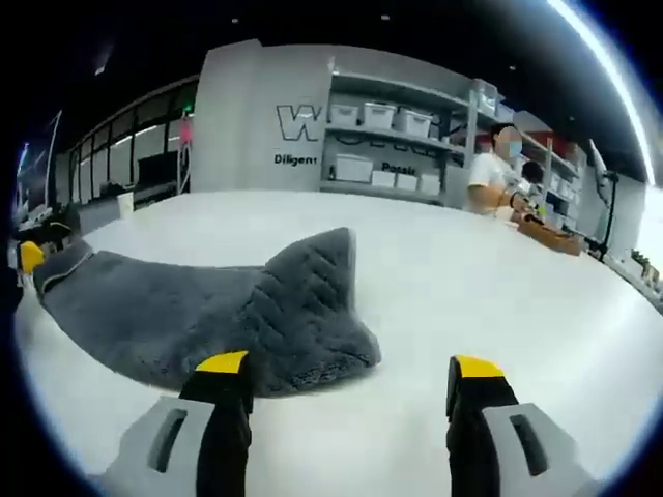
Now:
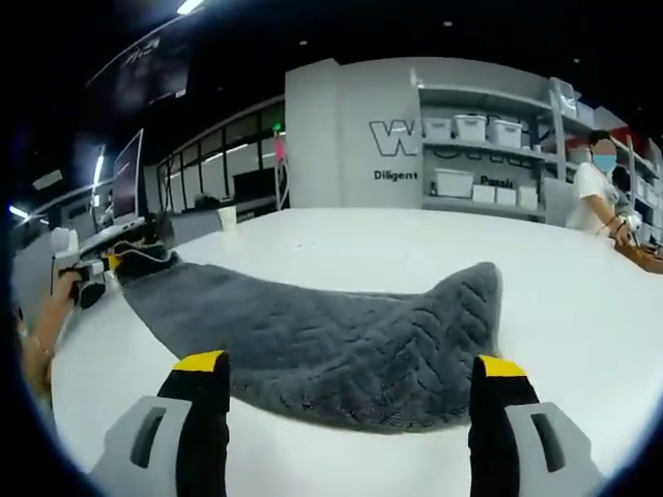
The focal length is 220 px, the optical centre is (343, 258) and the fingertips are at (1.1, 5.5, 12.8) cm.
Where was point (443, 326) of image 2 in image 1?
[286, 287]
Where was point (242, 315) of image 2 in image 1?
[126, 295]
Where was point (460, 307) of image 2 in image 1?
[306, 269]
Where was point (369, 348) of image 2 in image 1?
[214, 311]
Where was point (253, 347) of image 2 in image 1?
[131, 323]
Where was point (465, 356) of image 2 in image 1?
[317, 319]
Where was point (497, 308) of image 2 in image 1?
[351, 271]
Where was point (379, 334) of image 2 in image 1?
[228, 299]
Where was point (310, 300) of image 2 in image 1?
[182, 276]
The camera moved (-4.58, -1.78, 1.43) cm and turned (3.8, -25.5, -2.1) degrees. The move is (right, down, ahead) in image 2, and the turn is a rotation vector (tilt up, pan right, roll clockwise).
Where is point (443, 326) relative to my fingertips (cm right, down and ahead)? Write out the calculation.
Match in image 1: (286, 287)
Lens distortion: too large to triangulate
Depth ≈ 14.6 cm
Right of the camera ≈ 7.4 cm
Down from the camera ≈ 5.1 cm
Offset = (right, down, depth) - fingertips = (7.4, 5.1, 14.6) - (1.1, 5.5, 12.8) = (6.3, -0.4, 1.8) cm
Between the fingers? no
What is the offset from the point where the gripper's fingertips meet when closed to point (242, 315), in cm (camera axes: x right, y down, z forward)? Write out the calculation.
Match in image 1: (126, 295)
Lens distortion: too large to triangulate
Depth ≈ 23.0 cm
Right of the camera ≈ -11.7 cm
Down from the camera ≈ 6.6 cm
Offset = (right, down, depth) - fingertips = (-11.7, 6.6, 23.0) - (1.1, 5.5, 12.8) = (-12.8, 1.1, 10.2) cm
Between the fingers? no
